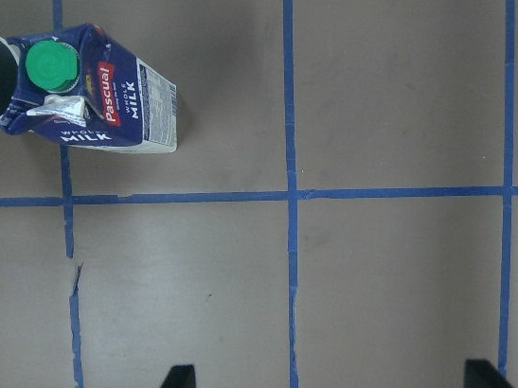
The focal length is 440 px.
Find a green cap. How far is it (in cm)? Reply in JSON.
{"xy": [51, 61], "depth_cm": 27.7}
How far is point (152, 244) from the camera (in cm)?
48.3
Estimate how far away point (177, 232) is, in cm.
48.3
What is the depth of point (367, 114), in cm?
47.4
